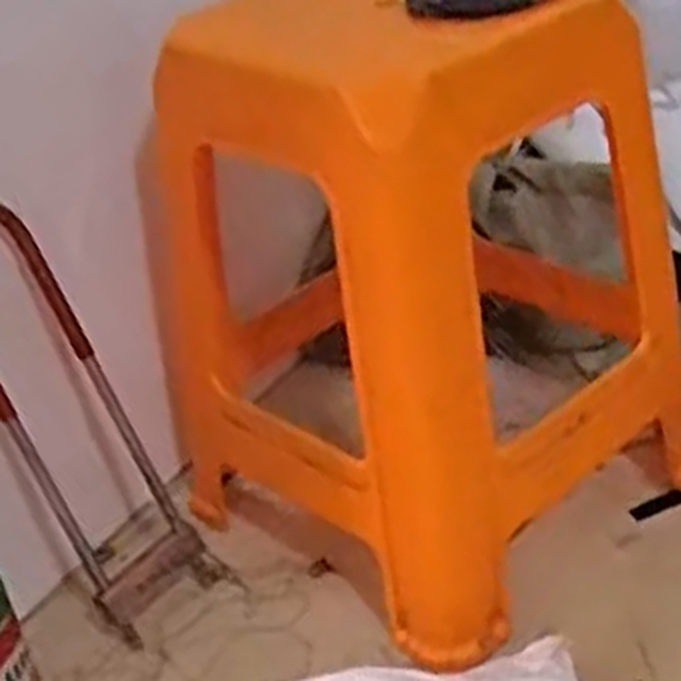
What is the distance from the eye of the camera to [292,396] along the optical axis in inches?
57.20

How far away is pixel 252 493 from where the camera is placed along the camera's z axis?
3.994 ft

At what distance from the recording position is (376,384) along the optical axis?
933 mm

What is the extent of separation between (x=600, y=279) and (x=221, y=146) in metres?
0.415

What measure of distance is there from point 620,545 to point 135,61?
0.727 meters

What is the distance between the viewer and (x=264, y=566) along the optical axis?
1.109 metres

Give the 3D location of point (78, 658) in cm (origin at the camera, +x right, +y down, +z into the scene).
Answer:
(-21.6, 26.3, 104.1)

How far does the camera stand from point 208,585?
108.5 cm

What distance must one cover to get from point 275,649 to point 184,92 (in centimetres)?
49.8

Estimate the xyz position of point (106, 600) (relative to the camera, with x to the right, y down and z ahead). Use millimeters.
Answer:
(-195, 217, 1047)

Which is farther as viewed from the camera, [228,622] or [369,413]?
[228,622]

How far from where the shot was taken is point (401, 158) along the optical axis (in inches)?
34.41

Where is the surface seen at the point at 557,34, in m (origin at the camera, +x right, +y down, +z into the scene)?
(0.157, -0.220, 0.907)

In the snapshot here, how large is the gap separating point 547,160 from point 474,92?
1.482 ft

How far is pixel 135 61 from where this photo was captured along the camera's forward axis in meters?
1.369

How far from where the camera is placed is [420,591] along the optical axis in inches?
37.83

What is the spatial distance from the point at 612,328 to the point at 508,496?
1.236ft

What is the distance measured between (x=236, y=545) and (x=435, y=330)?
30.9 cm

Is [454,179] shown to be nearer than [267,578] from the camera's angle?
Yes

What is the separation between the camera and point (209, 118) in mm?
1176
